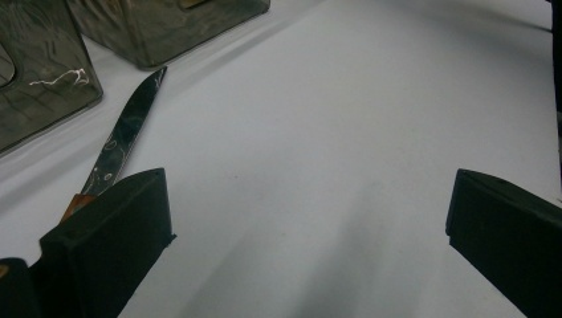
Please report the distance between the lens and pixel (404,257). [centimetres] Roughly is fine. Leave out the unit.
14
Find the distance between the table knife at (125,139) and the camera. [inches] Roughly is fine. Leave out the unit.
6
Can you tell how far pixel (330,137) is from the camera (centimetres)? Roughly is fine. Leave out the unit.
18
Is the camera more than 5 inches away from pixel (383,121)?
yes
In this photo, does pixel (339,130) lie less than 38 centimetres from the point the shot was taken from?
yes
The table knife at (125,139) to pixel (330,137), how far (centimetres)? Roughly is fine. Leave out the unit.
12
